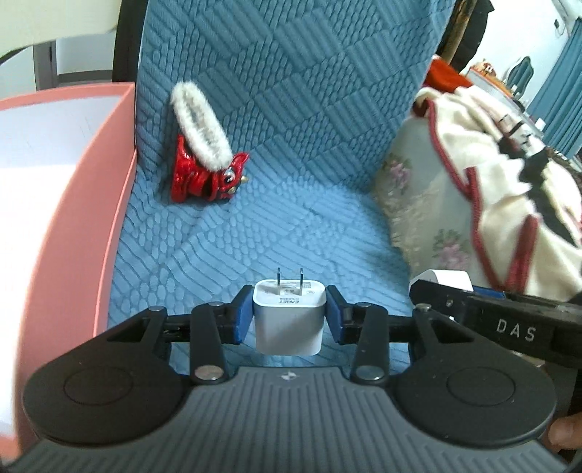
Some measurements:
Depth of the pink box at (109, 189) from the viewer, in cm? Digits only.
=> 20.4
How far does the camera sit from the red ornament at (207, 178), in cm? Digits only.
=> 28.2
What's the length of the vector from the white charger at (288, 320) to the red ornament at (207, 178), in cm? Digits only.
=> 20.2
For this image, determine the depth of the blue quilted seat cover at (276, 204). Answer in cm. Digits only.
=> 34.8
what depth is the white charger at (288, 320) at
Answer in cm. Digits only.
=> 13.1
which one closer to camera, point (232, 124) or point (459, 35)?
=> point (232, 124)
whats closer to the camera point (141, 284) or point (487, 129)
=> point (141, 284)
